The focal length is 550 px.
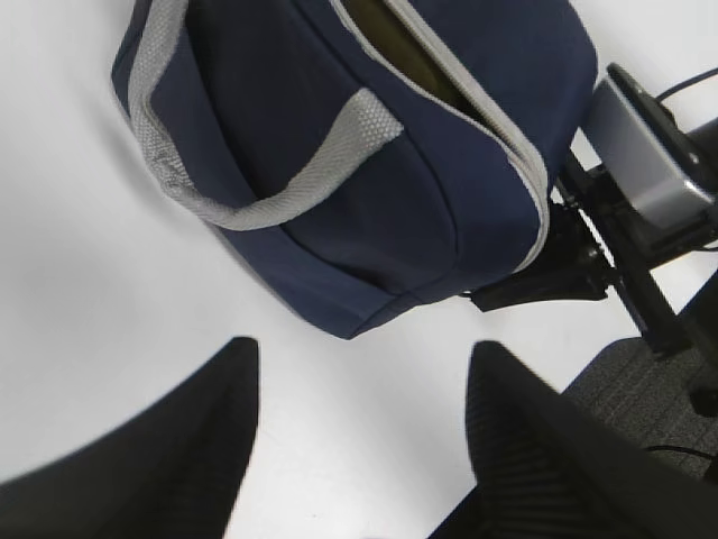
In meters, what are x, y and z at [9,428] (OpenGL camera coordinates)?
(-0.201, -0.102, -0.320)

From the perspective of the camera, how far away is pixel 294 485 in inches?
13.44

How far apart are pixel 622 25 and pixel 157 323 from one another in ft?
1.468

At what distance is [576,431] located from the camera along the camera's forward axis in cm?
8.2

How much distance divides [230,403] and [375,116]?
0.379 ft

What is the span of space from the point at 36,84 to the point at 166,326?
0.183m

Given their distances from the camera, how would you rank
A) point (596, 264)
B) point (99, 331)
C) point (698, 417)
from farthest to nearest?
1. point (698, 417)
2. point (99, 331)
3. point (596, 264)

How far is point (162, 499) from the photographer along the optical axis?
6.3 centimetres

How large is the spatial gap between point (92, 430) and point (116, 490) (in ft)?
0.998

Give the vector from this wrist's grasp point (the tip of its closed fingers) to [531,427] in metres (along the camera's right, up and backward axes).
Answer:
(0.024, 0.005, 0.035)

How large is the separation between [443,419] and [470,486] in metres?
0.045

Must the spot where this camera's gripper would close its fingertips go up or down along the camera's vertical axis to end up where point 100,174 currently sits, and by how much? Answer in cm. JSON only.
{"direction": "up", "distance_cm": 8.1}

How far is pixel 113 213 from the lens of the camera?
1.170 feet

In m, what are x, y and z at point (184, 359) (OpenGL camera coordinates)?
(-0.108, -0.068, -0.344)

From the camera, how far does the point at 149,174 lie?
1.203ft

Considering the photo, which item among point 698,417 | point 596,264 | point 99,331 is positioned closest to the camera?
point 596,264

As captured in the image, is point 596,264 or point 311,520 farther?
point 311,520

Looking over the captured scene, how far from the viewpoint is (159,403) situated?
0.286 ft

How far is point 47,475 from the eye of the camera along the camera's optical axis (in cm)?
6.5

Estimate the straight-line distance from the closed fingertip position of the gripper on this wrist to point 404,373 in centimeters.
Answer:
25.7

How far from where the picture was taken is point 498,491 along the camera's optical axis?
100mm

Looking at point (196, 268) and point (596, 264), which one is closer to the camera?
point (596, 264)

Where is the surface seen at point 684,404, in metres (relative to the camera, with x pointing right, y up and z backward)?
(0.662, -0.312, -1.132)

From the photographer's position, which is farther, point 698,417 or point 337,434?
point 698,417

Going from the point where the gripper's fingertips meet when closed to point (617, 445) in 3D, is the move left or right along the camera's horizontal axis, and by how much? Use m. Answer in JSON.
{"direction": "right", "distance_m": 0.034}

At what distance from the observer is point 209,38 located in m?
0.231

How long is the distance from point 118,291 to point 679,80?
0.477 metres
